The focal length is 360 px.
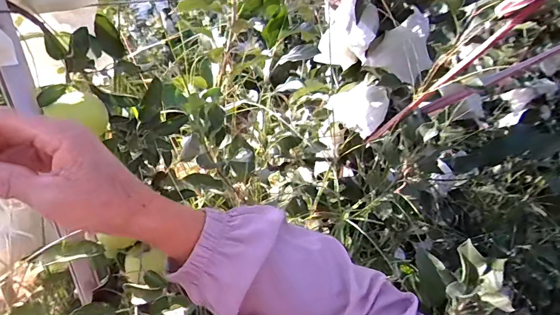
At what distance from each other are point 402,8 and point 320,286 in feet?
1.799

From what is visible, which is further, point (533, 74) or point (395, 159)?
point (533, 74)

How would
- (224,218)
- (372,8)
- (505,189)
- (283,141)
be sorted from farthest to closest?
1. (505,189)
2. (283,141)
3. (372,8)
4. (224,218)

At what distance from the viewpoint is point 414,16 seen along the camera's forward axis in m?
0.654

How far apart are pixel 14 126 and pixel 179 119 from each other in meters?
0.219

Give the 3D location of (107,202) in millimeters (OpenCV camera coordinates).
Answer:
(-120, 31, 248)

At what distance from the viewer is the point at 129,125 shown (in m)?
0.452

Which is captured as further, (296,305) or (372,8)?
(372,8)

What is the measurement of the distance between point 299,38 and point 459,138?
2.831 ft

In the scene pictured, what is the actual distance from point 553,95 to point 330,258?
1587 mm

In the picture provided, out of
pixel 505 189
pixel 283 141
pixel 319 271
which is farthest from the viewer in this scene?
pixel 505 189

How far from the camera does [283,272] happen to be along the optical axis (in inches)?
13.11

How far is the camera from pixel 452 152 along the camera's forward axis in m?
1.208

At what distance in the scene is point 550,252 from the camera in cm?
87.9

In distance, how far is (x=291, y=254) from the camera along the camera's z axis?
333 mm

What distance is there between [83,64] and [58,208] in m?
0.210

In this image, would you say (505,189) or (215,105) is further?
(505,189)

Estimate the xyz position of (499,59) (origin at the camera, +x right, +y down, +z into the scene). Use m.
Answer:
(0.700, -0.312, 1.145)

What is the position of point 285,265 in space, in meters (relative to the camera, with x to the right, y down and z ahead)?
(0.005, 0.100, 0.333)

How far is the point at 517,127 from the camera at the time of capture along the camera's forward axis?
4.422 ft

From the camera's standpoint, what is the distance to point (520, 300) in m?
1.023

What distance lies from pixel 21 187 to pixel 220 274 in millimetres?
149

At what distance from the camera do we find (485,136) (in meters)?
1.400
